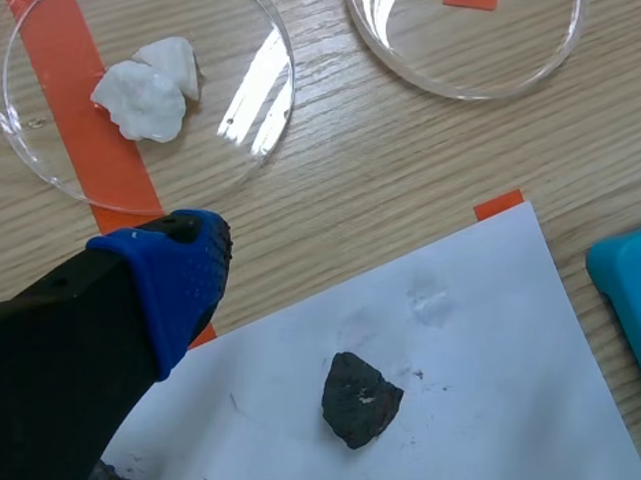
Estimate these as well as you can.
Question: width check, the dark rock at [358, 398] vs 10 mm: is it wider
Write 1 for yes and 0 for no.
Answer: 1

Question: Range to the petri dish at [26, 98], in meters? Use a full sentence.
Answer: From where the picture was taken, the petri dish at [26, 98] is about 0.18 m away.

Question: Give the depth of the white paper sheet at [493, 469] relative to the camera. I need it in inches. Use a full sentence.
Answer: The white paper sheet at [493, 469] is at a depth of 7 in.

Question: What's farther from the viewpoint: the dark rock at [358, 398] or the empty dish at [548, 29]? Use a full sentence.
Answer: Between the dark rock at [358, 398] and the empty dish at [548, 29], the object deeper in the scene is the empty dish.

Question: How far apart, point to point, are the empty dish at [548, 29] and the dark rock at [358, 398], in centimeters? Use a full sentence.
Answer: Between the empty dish at [548, 29] and the dark rock at [358, 398], the distance is 16 cm.

